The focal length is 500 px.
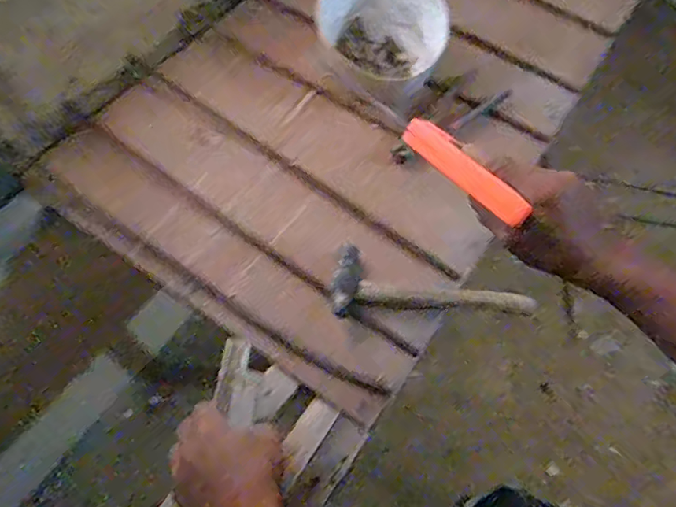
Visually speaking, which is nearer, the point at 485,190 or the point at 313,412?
the point at 485,190

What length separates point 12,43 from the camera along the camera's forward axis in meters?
0.615

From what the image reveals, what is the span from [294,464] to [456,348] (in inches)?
8.77

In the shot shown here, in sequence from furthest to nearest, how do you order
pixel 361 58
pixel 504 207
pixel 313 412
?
pixel 361 58 → pixel 313 412 → pixel 504 207

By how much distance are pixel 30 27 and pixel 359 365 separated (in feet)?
1.934

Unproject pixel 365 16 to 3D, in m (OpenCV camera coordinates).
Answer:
(0.044, -0.378, 0.794)

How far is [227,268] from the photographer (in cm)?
61.9

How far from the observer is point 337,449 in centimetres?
53.2

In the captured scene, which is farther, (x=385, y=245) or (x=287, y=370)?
(x=385, y=245)

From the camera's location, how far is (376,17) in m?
0.797

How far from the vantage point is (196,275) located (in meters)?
0.611

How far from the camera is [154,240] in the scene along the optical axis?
2.050 ft

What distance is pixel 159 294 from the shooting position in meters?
0.594

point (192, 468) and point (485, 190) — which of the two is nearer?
point (485, 190)

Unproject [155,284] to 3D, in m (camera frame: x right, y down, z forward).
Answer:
(-0.220, 0.038, 0.601)

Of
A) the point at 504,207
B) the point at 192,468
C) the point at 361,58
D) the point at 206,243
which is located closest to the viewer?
the point at 504,207

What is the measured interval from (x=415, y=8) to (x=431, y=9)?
2.6 centimetres

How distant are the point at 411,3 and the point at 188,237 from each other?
503mm

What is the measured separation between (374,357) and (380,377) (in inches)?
0.91

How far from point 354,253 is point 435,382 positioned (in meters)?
0.177

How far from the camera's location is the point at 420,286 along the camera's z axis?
612mm

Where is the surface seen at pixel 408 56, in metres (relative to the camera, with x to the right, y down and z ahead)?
(0.115, -0.324, 0.819)

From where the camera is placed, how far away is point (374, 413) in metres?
0.554
